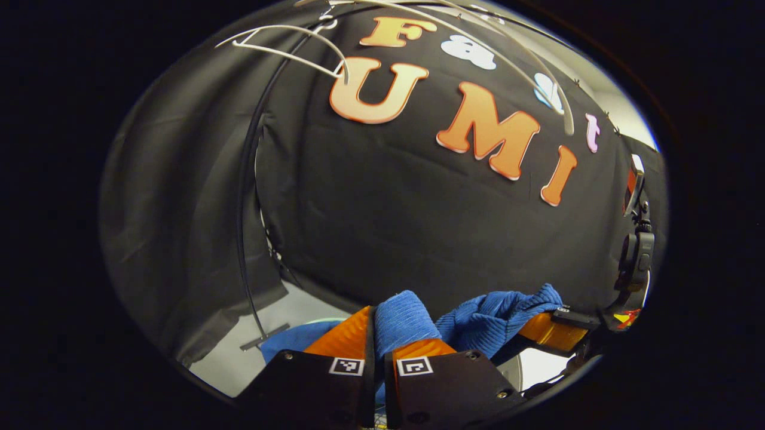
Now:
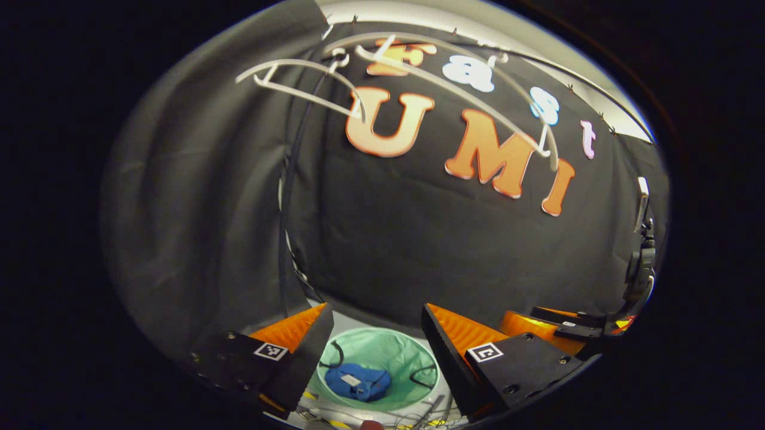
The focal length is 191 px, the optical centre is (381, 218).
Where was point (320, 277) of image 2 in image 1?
[296, 257]
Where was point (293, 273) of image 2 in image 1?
[266, 251]
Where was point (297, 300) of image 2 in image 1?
[271, 282]
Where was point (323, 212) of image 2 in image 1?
[300, 186]
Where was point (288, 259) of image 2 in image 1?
[262, 236]
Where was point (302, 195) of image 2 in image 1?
[279, 167]
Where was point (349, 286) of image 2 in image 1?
[327, 268]
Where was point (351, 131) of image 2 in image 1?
[335, 97]
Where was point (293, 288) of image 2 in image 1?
[267, 268]
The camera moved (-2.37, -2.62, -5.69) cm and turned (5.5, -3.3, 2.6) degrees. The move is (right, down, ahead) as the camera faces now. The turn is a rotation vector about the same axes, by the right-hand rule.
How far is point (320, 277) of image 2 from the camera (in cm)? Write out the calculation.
In image 1: (296, 257)
Lens distortion: too large to triangulate
Depth ≈ 67.8 cm
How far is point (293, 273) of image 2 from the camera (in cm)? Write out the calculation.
In image 1: (266, 251)
Lens distortion: too large to triangulate
Depth ≈ 54.0 cm
